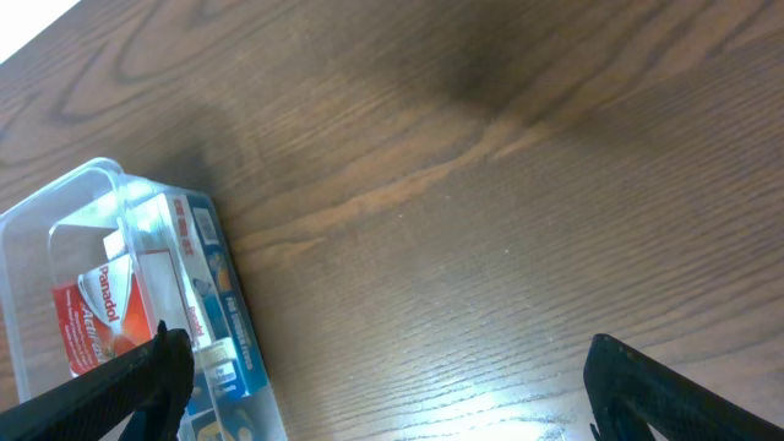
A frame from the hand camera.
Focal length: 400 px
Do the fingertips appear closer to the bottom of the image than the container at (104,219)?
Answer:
Yes
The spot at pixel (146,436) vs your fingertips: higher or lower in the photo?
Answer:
Lower
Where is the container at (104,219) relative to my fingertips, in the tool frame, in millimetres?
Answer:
Left by 237mm / down by 65mm / forward by 223mm
